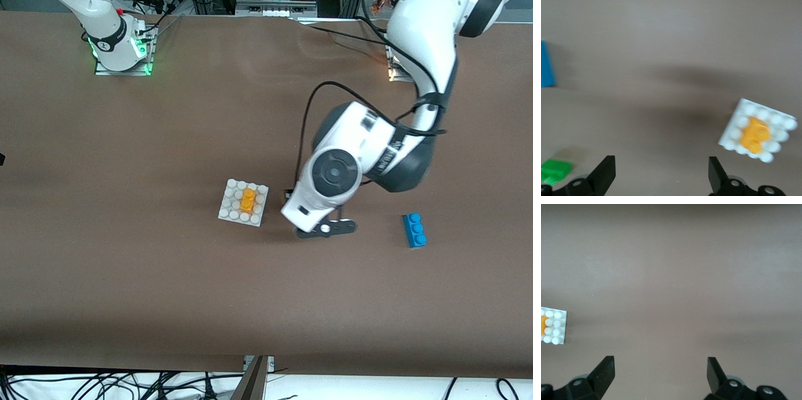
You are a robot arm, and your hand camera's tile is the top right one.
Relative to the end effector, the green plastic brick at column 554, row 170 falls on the left.
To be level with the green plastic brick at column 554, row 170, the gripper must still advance 9.2 in.
